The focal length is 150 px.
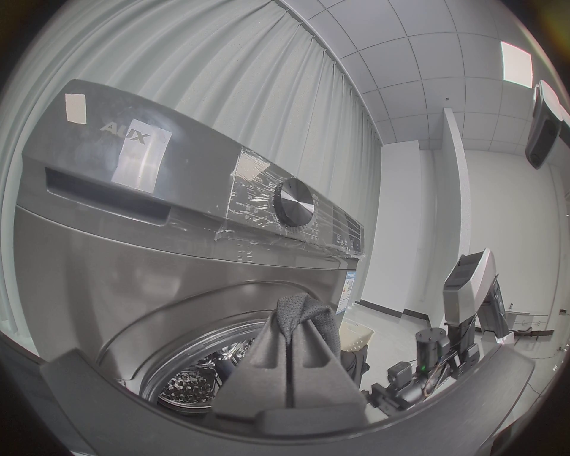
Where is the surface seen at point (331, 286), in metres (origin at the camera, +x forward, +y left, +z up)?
(0.300, -0.096, -0.123)

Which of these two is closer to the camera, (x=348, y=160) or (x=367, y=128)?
(x=348, y=160)

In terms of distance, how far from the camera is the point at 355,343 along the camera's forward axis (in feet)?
2.53

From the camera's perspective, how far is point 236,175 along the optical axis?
0.15 metres

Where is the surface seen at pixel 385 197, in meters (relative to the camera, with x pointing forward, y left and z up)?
(2.296, -1.701, 0.509)

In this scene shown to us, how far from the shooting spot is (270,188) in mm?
177

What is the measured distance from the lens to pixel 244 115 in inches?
26.74

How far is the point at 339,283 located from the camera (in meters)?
0.33

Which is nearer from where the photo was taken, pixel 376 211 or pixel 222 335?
pixel 222 335

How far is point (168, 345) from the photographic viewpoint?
116 mm

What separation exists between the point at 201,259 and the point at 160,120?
0.432ft

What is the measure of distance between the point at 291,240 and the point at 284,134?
909 mm

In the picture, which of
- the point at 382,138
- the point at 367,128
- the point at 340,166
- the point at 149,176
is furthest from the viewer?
the point at 382,138

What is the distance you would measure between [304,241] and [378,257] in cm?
246.7

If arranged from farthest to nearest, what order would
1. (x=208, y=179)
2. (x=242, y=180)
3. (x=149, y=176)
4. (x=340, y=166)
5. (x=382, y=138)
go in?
(x=382, y=138) → (x=340, y=166) → (x=242, y=180) → (x=208, y=179) → (x=149, y=176)

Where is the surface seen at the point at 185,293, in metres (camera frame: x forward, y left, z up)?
(0.123, 0.094, -0.062)

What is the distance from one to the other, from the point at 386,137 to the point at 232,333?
346.1 cm

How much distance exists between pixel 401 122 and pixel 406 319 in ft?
10.10

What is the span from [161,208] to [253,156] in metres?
0.11

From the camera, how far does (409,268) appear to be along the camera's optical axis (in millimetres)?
1828

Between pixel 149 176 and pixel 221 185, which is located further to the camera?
pixel 221 185

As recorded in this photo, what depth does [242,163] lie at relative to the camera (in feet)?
0.50

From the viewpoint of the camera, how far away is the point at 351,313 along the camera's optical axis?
1.81 metres
